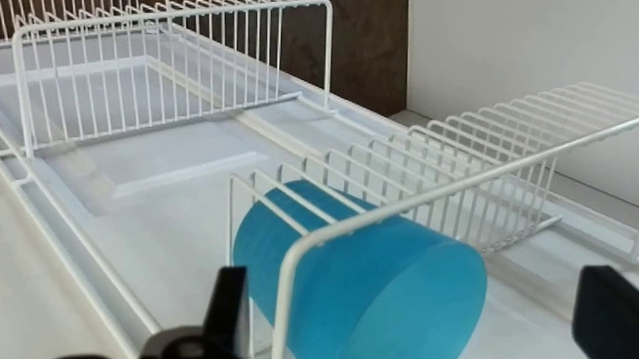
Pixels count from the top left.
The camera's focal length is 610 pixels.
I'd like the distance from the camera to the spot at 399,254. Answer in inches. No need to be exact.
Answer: 8 inches
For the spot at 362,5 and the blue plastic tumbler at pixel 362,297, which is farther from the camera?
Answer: the spot at 362,5
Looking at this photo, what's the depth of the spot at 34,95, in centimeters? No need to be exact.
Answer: 64 centimeters
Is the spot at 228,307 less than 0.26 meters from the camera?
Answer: yes
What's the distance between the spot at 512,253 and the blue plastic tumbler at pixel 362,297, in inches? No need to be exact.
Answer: 10 inches
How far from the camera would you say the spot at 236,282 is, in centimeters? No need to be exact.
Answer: 14 centimeters
